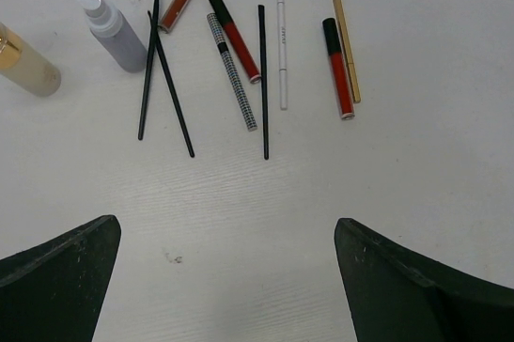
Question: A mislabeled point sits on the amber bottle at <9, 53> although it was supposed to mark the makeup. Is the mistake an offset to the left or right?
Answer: Left.

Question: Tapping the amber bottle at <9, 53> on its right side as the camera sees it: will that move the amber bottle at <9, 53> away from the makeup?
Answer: Yes.

